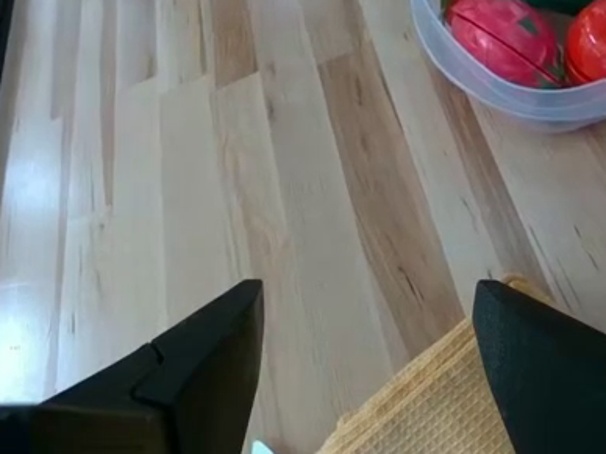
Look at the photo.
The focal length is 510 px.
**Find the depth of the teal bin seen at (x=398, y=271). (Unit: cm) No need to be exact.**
not in view

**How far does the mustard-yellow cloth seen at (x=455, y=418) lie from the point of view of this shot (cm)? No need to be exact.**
~21 cm

